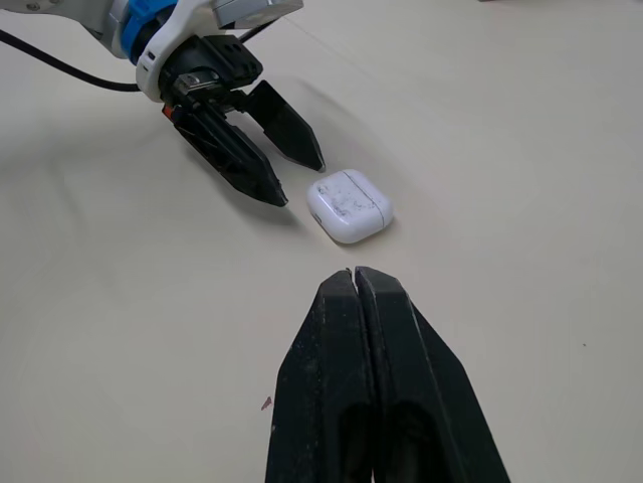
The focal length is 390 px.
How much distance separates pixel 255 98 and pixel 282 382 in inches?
9.84

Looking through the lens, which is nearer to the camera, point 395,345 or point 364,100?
point 395,345

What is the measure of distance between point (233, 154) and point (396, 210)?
110 mm

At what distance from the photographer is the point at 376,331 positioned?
6.8 cm

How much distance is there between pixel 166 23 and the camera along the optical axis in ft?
0.72

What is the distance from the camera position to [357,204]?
249 millimetres

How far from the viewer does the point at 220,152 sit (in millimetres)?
227

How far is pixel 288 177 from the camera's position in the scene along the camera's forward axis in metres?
0.28

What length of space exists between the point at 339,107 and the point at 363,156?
0.07 meters

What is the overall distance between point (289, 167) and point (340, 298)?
22.3 cm

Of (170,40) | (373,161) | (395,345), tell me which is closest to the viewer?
(395,345)

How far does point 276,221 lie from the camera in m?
0.26

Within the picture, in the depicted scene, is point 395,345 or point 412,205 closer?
point 395,345

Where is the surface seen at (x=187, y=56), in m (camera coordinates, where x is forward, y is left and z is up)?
(0.227, 0.078, 0.107)

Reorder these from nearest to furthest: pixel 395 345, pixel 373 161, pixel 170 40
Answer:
pixel 395 345, pixel 170 40, pixel 373 161

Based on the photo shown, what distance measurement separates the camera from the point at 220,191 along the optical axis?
270 millimetres

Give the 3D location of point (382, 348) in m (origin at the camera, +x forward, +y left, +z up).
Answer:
(0.065, -0.010, -0.018)

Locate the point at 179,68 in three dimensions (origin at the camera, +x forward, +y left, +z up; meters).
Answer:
(0.226, 0.083, 0.100)

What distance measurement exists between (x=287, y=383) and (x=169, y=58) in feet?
0.74

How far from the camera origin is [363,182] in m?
0.26

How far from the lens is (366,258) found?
239 mm

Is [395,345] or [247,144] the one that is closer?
[395,345]
